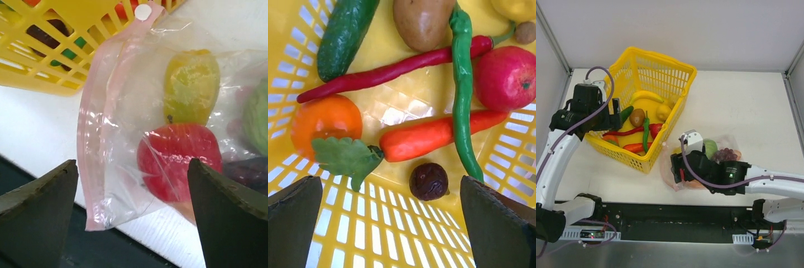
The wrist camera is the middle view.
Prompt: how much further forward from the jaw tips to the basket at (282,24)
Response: I'd say 113 mm.

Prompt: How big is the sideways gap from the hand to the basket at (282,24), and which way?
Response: Should be 80 mm left.

